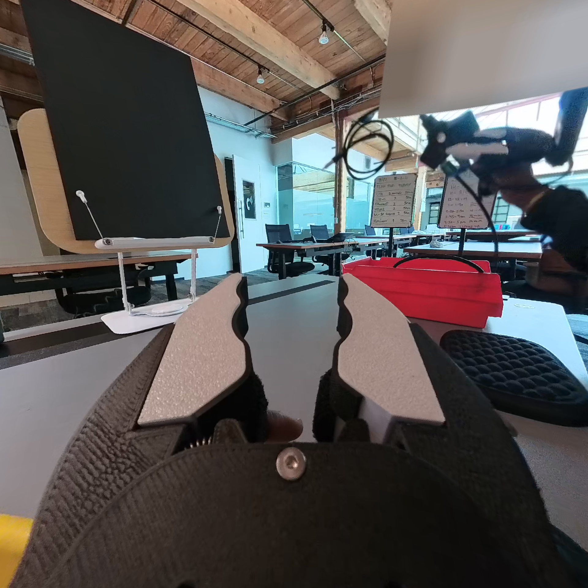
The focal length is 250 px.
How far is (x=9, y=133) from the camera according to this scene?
14.785 ft

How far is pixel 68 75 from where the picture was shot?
1.393 feet

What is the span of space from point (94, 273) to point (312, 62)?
14.301ft

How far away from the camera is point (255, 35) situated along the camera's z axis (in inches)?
119.65

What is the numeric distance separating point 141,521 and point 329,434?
197 millimetres

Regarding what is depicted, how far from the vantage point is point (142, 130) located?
1.620 ft

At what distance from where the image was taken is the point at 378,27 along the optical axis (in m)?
2.869

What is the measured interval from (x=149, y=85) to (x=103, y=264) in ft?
3.985

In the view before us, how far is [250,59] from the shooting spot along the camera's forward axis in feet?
12.325

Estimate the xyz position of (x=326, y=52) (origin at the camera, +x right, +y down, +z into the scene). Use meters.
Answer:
(0.486, -3.567, 3.639)

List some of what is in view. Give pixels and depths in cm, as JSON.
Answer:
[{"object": "red bin", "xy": [423, 292], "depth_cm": 47.4}, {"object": "grey table", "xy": [63, 397], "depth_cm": 26.9}]

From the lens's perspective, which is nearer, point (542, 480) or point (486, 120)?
point (542, 480)

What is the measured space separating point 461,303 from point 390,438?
474 mm

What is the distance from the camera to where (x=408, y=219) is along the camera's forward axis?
60.70 inches

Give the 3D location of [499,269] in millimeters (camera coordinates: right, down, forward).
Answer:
(1748, -205, 2099)

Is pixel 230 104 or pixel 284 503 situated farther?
pixel 230 104

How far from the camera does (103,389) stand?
285 mm

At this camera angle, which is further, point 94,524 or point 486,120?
point 486,120
